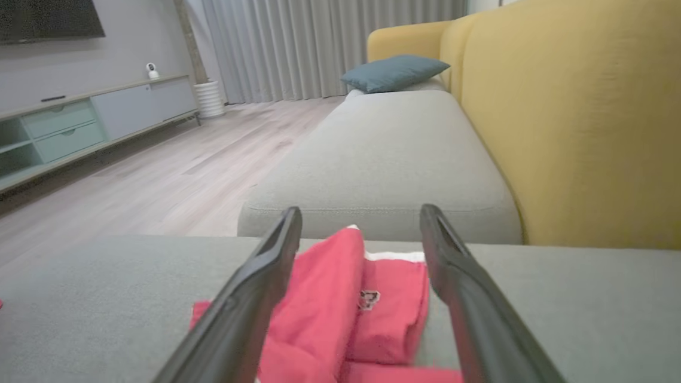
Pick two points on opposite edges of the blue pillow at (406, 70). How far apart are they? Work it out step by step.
True size ≈ 51.1 cm
Endpoints: (350, 84), (443, 62)
Size in pixels = √((443 − 350)² + (84 − 62)²) = 96 px
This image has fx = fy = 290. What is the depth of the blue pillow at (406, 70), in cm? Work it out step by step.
Depth = focal length × true size / size in pixels = 290 × 51.1 / 96 = 154.4 cm
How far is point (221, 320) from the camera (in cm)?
6.7
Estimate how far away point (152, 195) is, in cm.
151.7
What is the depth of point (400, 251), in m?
0.38
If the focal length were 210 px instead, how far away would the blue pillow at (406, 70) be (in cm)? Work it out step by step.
Depth = focal length × true size / size in pixels = 210 × 51.1 / 96 = 111.8 cm
